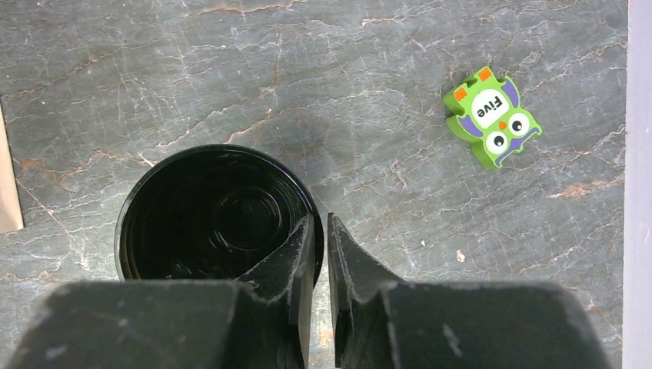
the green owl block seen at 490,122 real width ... 0.069 meters
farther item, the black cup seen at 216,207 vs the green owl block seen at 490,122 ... the green owl block
